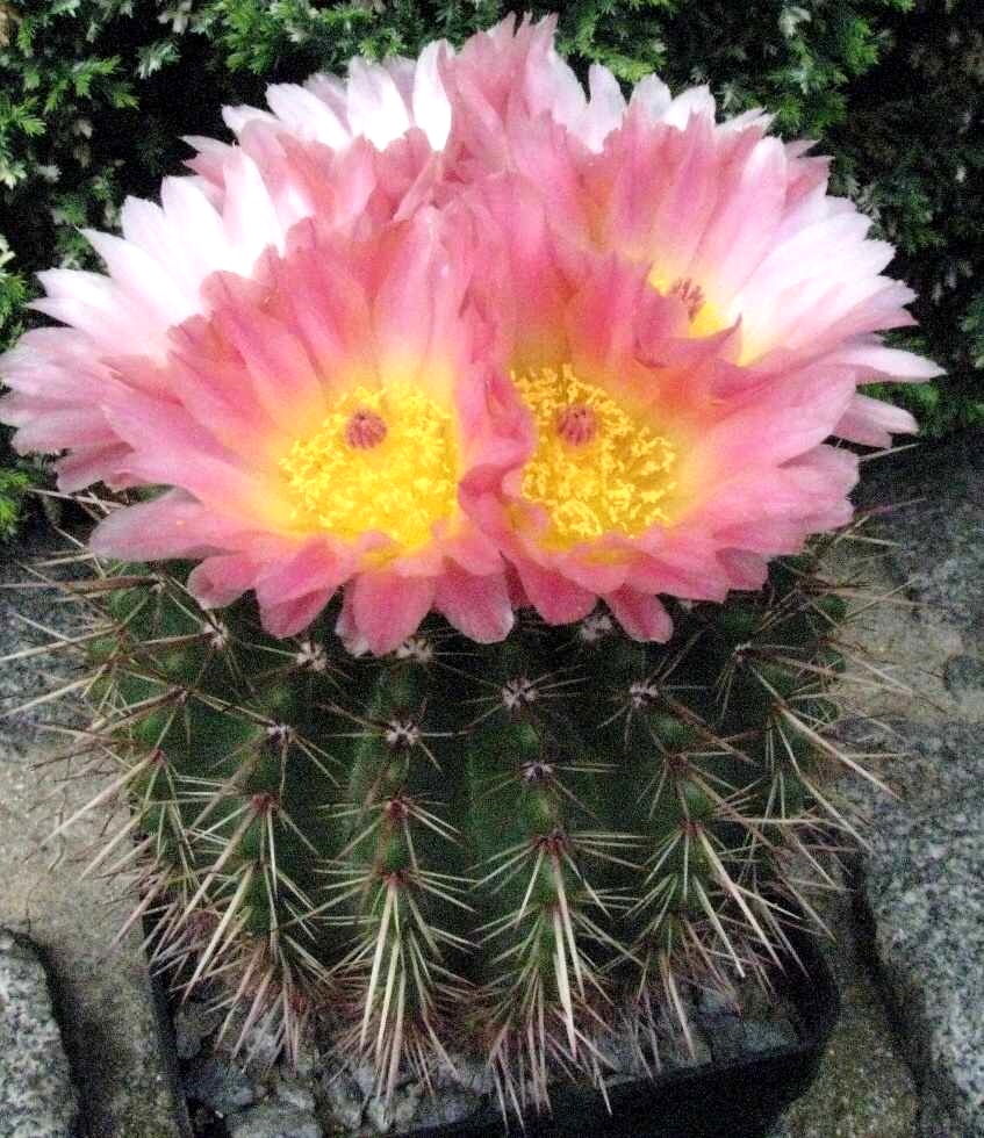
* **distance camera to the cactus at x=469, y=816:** 27.6 cm
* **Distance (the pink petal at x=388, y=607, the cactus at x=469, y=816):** 5.0 cm
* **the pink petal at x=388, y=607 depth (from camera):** 23.5 cm
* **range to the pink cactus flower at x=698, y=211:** 26.5 cm
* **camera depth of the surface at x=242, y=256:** 26.7 cm
